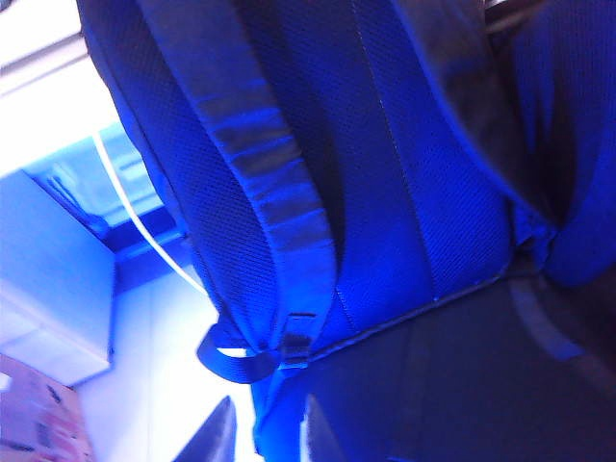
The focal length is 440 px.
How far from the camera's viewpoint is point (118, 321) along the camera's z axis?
1183 mm

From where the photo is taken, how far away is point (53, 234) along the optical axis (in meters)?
1.110

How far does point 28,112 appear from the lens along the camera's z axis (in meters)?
0.561

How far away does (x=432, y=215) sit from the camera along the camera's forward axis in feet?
1.397

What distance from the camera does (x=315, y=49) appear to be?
33.9 cm

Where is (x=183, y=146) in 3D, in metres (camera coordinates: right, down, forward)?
(-0.107, -0.068, 0.361)

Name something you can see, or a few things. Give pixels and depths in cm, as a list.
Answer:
- backpack [318, 164]: 37.6 cm

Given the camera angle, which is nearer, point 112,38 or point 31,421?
point 112,38

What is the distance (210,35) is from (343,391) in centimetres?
35.5

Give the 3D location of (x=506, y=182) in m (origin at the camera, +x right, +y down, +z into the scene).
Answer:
(0.163, -0.040, 0.371)

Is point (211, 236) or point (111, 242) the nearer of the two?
point (211, 236)

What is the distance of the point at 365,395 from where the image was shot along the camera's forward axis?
45.3 cm

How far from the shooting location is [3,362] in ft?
2.940

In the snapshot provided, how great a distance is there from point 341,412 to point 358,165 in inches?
9.76

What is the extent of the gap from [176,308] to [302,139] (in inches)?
35.80

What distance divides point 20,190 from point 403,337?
1.026 metres

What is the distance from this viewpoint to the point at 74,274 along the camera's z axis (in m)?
1.114

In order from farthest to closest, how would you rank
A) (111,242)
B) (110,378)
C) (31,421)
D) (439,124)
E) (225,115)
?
(111,242)
(110,378)
(31,421)
(439,124)
(225,115)
